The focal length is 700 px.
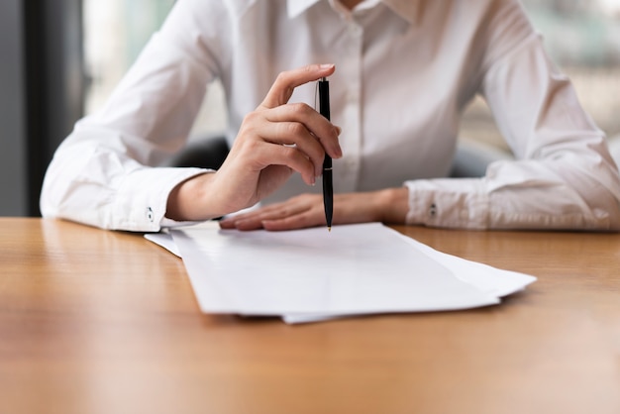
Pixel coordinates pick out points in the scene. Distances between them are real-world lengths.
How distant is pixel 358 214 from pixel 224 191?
26 cm

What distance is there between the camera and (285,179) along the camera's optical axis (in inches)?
38.5

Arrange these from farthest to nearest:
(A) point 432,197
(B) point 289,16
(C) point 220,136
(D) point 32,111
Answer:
(D) point 32,111 > (C) point 220,136 > (B) point 289,16 > (A) point 432,197

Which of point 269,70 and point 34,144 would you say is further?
point 34,144

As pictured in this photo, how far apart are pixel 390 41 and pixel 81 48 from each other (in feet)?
4.14

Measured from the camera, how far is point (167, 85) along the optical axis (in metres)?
1.33

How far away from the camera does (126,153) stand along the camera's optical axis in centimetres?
121

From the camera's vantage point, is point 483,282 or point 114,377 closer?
point 114,377

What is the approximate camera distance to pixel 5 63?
208cm

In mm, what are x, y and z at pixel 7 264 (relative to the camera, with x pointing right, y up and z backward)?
(-326, -62, -750)

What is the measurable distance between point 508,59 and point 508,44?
3cm

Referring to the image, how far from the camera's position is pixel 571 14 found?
267 centimetres

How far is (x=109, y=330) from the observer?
20.7 inches

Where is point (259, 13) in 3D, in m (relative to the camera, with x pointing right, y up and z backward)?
(-0.10, 0.39, -1.39)

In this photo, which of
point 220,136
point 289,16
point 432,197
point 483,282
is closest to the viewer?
point 483,282

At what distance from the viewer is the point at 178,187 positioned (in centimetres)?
101

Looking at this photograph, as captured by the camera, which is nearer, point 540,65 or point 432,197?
point 432,197

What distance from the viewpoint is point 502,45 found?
145 cm

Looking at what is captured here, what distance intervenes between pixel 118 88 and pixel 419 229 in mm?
636

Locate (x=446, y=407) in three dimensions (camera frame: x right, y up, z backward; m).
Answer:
(0.08, -0.11, -0.39)

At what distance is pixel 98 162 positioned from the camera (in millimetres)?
1113

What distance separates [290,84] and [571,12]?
2.14 metres

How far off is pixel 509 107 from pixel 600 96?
1.55 m
